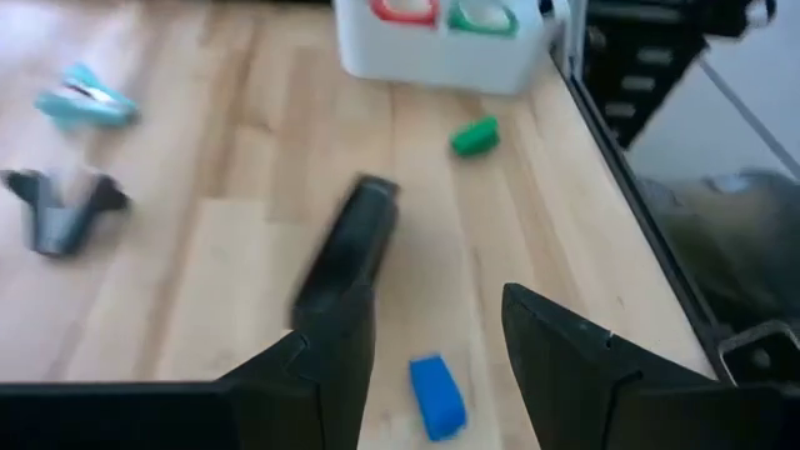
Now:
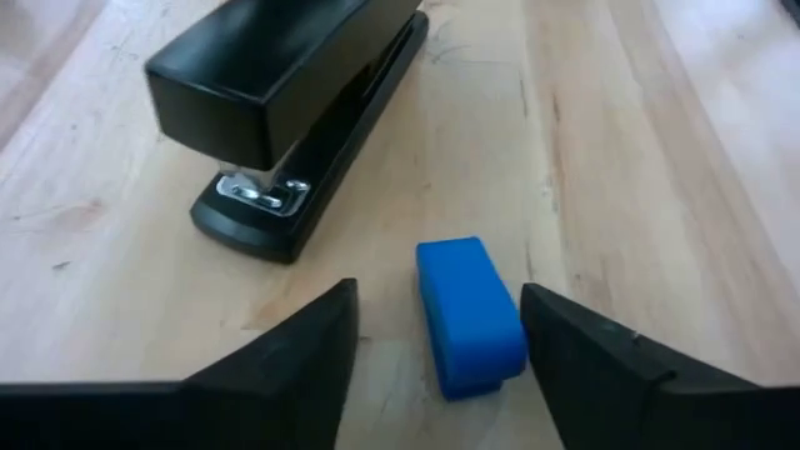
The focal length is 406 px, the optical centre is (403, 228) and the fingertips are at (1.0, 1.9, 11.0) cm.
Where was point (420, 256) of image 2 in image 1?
[411, 369]
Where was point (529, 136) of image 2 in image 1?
[463, 278]
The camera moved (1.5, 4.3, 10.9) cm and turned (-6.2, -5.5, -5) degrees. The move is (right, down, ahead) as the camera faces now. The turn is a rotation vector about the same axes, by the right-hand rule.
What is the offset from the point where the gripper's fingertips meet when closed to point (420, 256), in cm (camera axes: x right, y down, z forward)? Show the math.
In image 1: (411, 369)
Lens distortion: small
Corrected for the turn = (411, 369) rotated by (6.2, 5.5, 5) degrees = (439, 324)
Parallax in y = 324 − 256 = 68 px
Pixels from centre = 324 − 228 = 96 px
Depth = (focal length × move down − pixels from centre × move ahead) ÷ parallax = (406 × 4.3 − 96 × 10.9) ÷ 68 = (1745.8 − 1046.4) ÷ 68 = 699.4 ÷ 68 = 10.3 cm
Right of the camera = (x − centre x) × depth ÷ focal length = (420 − 403) × 10.3 ÷ 406 = 0.4 cm
Down from the camera = (y − centre y) × depth ÷ focal length = (256 − 228) × 10.3 ÷ 406 = 0.7 cm
From the fingertips = (right, down, depth) − fingertips = (0.4, 0.7, 10.3) − (1.0, 1.9, 11.0) = (-0.6, -1.2, -0.7) cm
Would closing now pinch that exact spot? maybe
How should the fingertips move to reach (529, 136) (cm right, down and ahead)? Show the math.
In image 1: (463, 278)
Lens distortion: small
Corrected for the turn = (463, 278) rotated by (6.2, 5.5, 5) degrees = (500, 241)
Parallax in y = 241 − 136 = 105 px
Pixels from centre = 241 − 228 = 13 px
Depth = (focal length × move down − pixels from centre × move ahead) ÷ parallax = (406 × 4.3 − 13 × 10.9) ÷ 105 = (1745.8 − 141.7) ÷ 105 = 1604.1 ÷ 105 = 15.3 cm
Right of the camera = (x − centre x) × depth ÷ focal length = (529 − 403) × 15.3 ÷ 406 = 4.7 cm
Down from the camera = (y − centre y) × depth ÷ focal length = (136 − 228) × 15.3 ÷ 406 = -3.5 cm
From the fingertips = (right, down, depth) − fingertips = (4.7, -3.5, 15.3) − (1.0, 1.9, 11.0) = (3.7, -5.4, 4.3) cm
Would closing now pinch that exact spot? no
